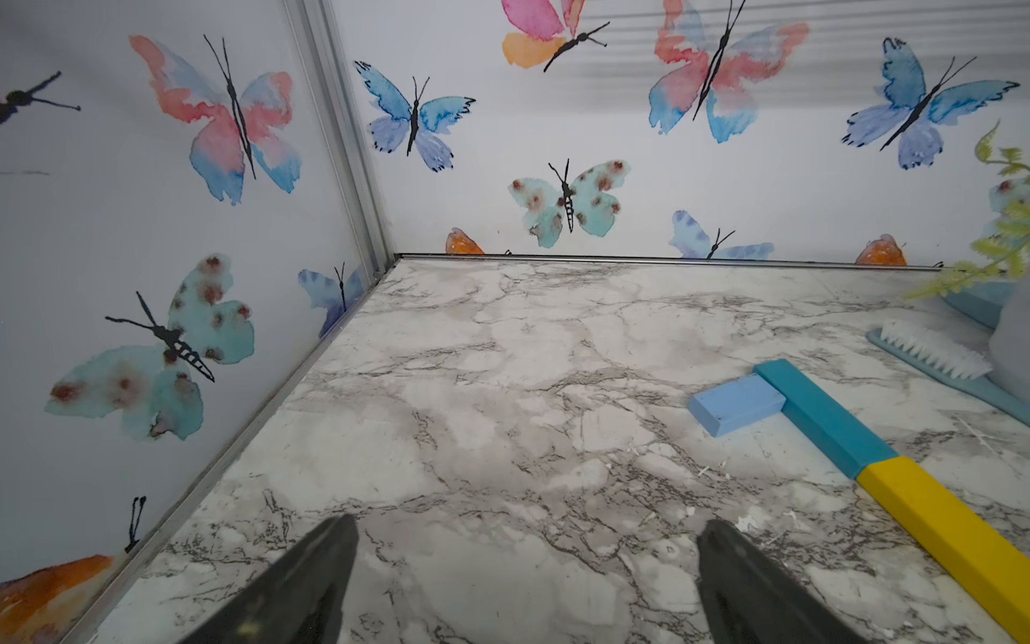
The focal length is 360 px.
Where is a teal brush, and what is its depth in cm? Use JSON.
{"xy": [928, 350], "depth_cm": 30.0}
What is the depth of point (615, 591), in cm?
18.8
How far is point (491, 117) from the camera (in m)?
0.429
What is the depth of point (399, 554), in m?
0.206
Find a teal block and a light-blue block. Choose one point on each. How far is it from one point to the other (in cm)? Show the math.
Teal block: pixel (828, 423), depth: about 24.6 cm
Light-blue block: pixel (742, 401), depth: about 26.3 cm
Offset across the image: about 4.9 cm
Depth offset = 26.3 - 24.6 = 1.7 cm
Straight-line distance = sqrt(offset across the image^2 + depth offset^2) = sqrt(4.9^2 + 1.7^2) = 5.2 cm
